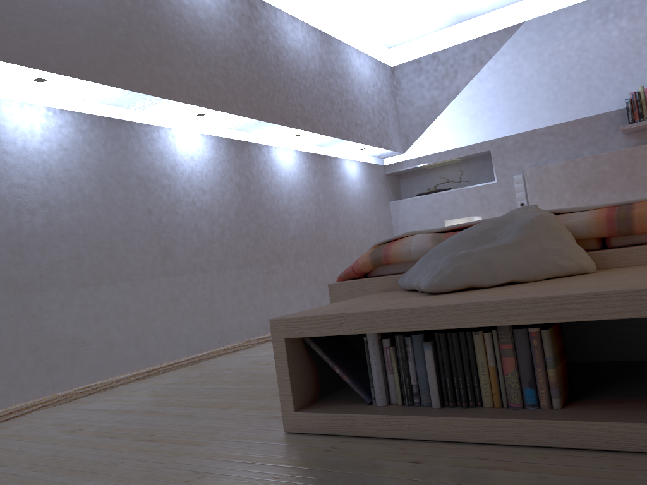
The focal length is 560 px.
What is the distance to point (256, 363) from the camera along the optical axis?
108 inches

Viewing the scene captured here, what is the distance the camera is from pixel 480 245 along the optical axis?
1.67 m

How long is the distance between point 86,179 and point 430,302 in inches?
76.1

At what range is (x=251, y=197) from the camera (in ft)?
11.9

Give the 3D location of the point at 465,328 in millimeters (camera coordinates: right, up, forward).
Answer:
(343, -208, 1349)

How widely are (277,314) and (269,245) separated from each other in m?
0.46

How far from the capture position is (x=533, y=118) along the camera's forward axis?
15.1ft

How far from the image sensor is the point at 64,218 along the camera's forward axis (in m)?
2.52

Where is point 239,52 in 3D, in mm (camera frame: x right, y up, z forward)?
(-509, 1145, 3379)

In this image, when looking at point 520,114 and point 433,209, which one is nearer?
point 520,114

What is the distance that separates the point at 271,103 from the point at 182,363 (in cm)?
170

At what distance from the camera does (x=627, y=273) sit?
1.39m

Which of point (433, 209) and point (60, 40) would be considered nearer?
point (60, 40)

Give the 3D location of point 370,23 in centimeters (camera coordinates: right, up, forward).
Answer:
(39, 183, 467)

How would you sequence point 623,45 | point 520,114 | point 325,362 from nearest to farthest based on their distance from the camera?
point 325,362, point 623,45, point 520,114

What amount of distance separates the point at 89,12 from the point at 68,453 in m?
1.90

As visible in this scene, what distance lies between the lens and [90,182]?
8.72ft

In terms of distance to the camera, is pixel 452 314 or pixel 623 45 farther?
pixel 623 45

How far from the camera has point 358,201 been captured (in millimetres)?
4837

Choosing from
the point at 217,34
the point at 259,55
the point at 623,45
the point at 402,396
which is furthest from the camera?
the point at 623,45

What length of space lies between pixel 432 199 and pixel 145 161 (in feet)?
9.52

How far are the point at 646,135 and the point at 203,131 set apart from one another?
3.24 metres

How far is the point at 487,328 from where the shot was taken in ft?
4.30
